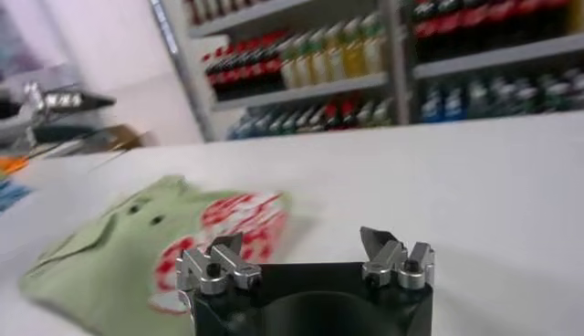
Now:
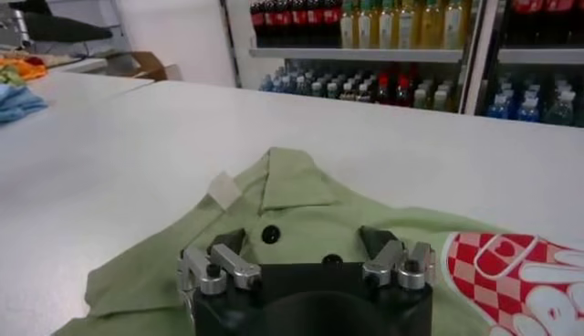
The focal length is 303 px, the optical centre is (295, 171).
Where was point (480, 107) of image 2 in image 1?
[413, 115]
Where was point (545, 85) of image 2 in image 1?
[463, 87]
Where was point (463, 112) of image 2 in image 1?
[399, 123]
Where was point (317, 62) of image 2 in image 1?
[272, 106]
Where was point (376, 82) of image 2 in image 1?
[325, 113]
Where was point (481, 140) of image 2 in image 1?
[364, 146]
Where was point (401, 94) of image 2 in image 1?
[347, 118]
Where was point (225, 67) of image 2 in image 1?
[195, 124]
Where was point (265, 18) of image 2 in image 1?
[217, 78]
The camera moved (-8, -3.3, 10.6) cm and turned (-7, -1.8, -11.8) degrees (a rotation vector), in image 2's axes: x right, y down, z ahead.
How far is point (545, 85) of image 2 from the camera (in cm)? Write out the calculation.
Match in image 1: (463, 87)
Lens distortion: small
Without the rotation = (463, 87) rotated by (7, 1.8, 11.8) degrees = (500, 84)
Parallax in x = 500 − 545 = -45 px
Pixels from centre = 500 − 295 = 205 px
Depth = (focal length × move right − pixels from centre × move ahead) ÷ parallax = (303 × (-8) − 205 × 10.6) ÷ (-45) = (-2424 − 2173) ÷ (-45) = -4597 ÷ (-45) = 102.2 cm
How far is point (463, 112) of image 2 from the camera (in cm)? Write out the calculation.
Match in image 1: (399, 123)
Lens distortion: small
Without the rotation = (399, 123) rotated by (7, 1.8, 11.8) degrees = (424, 108)
Parallax in x = 424 − 463 = -39 px
Pixels from centre = 424 − 295 = 129 px
Depth = (focal length × move right − pixels from centre × move ahead) ÷ parallax = (303 × (-8) − 129 × 10.6) ÷ (-39) = (-2424 − 1367.4) ÷ (-39) = -3791.4 ÷ (-39) = 97.2 cm
